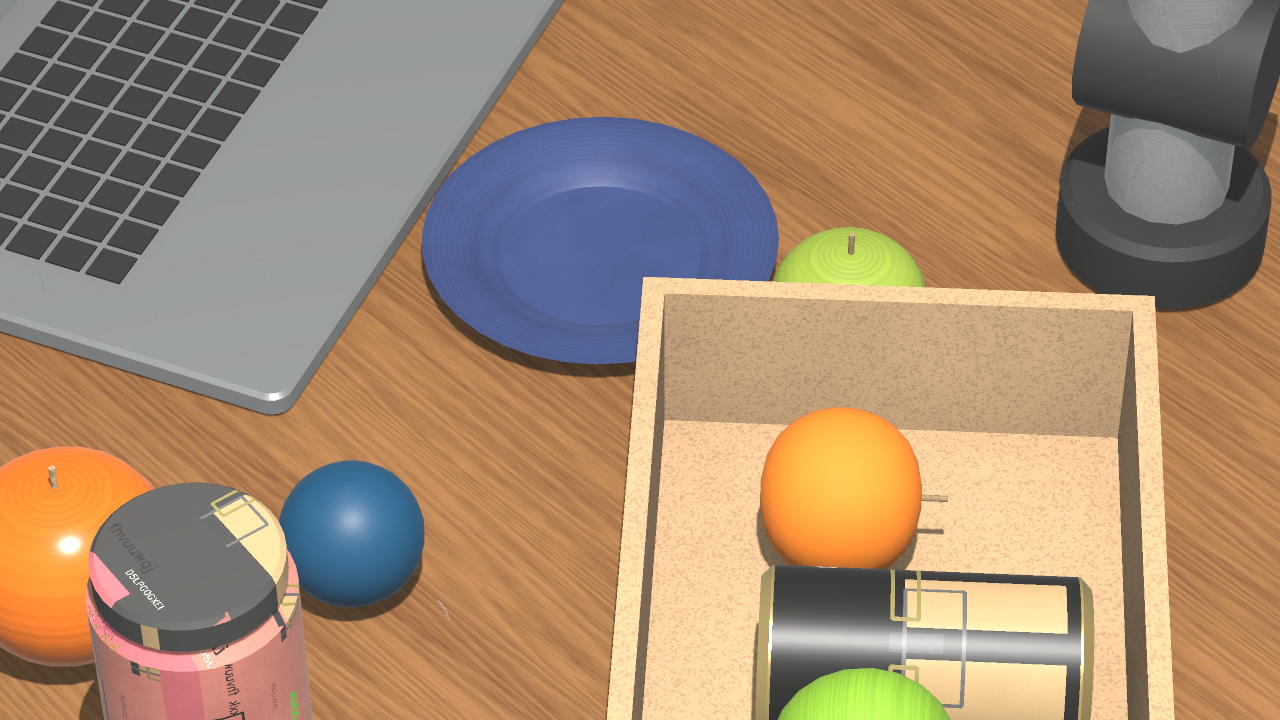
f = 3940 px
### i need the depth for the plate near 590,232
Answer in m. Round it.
Looks like 1.7 m.

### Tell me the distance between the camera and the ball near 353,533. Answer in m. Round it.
1.5 m.

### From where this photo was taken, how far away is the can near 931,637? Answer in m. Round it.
1.4 m or so.

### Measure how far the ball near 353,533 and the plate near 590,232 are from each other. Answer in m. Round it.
Roughly 0.2 m.

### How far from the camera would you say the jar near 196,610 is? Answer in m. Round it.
1.3 m.

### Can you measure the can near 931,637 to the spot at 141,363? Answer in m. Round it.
Straight line: 0.4 m.

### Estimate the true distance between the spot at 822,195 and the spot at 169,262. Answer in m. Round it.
They're about 0.3 m apart.

